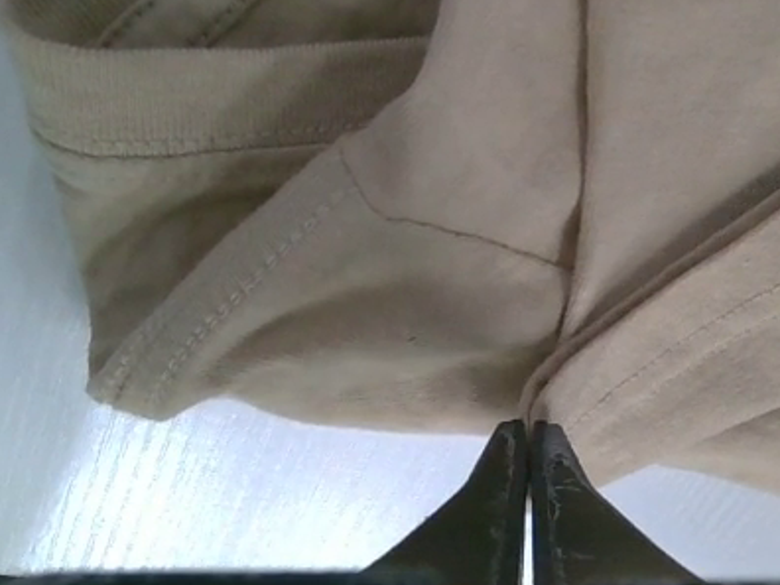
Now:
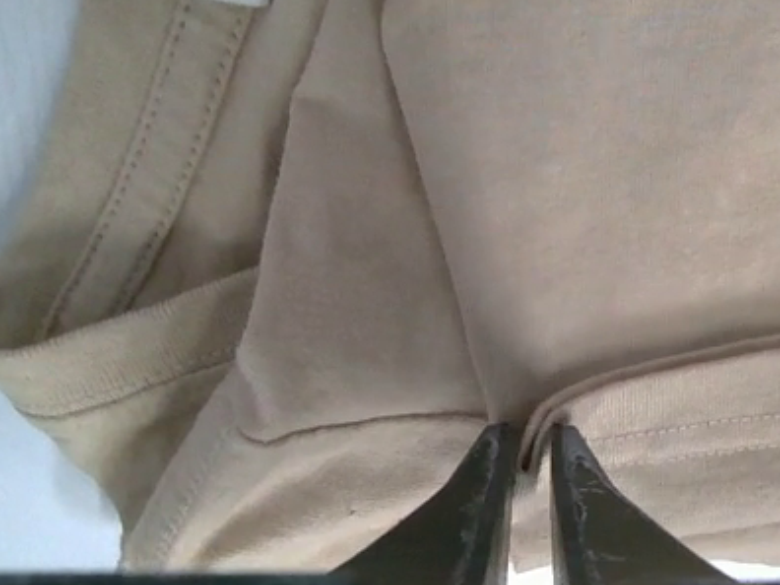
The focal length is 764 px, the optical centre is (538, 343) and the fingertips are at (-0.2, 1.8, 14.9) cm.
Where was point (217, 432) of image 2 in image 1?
[325, 197]
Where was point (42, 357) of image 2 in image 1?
[113, 69]
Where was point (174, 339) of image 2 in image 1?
[260, 99]
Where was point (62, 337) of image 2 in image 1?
[140, 53]
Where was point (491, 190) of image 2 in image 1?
[650, 16]
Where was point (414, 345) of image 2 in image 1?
[538, 165]
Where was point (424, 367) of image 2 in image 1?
[535, 193]
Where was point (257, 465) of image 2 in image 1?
[353, 251]
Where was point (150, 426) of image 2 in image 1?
[183, 204]
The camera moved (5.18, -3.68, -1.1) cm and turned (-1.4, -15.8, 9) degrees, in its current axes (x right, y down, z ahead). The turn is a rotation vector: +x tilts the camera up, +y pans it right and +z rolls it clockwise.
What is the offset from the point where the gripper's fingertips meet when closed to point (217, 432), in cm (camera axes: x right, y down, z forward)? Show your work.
Match in image 1: (325, 197)
Lens distortion: small
Without the rotation = (325, 197) rotated by (1.4, 15.8, -9) degrees = (519, 202)
Parallax in x = 519 − 217 = 302 px
Pixels from centre = 519 − 538 = -19 px
Depth = (focal length × move right − pixels from centre × move ahead) / parallax = (764 × 5.18 − (-19) × (-1.1)) / 302 = (3957.52 − 20.9) / 302 = 3936.62 / 302 = 13.0 cm
Right of the camera = (x − centre x) × depth / focal length = (217 − 538) × 13.0 / 764 = -5.5 cm
Down from the camera = (y − centre y) × depth / focal length = (432 − 343) × 13.0 / 764 = 1.5 cm
Offset = (right, down, depth) − fingertips = (-5.5, 1.5, 13.0) − (-0.2, 1.8, 14.9) = (-5.3, -0.3, -1.9) cm
Would closing now pinch that exact spot? no
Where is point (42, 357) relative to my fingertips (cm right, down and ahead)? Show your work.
Match in image 1: (113, 69)
Lens distortion: small
Without the rotation = (113, 69) rotated by (1.4, 15.8, -9) degrees = (321, 126)
Parallax in x = 321 − 42 = 279 px
Pixels from centre = 321 − 538 = -217 px
Depth = (focal length × move right − pixels from centre × move ahead) / parallax = (764 × 5.18 − (-217) × (-1.1)) / 279 = (3957.52 − 238.7) / 279 = 3718.82 / 279 = 13.3 cm
Right of the camera ≈ -8.8 cm
Down from the camera ≈ 0.3 cm
Offset = (right, down, depth) − fingertips = (-8.8, 0.3, 13.3) − (-0.2, 1.8, 14.9) = (-8.6, -1.5, -1.6) cm
Would closing now pinch that exact spot? no
